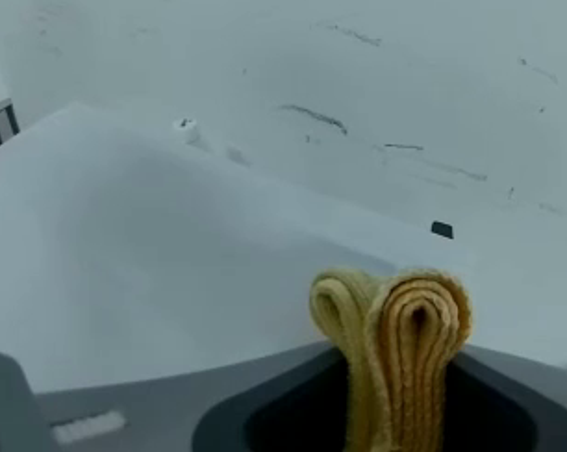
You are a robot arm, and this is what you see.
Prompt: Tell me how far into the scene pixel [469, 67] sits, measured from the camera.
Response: 0.186 meters

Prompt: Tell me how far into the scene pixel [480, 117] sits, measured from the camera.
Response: 0.208 meters

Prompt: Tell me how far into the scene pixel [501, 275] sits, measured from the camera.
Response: 0.306 meters

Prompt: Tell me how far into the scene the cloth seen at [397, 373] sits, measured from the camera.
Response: 0.078 meters

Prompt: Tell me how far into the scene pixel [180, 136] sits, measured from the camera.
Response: 0.328 meters

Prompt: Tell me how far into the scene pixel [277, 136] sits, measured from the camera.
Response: 0.353 meters

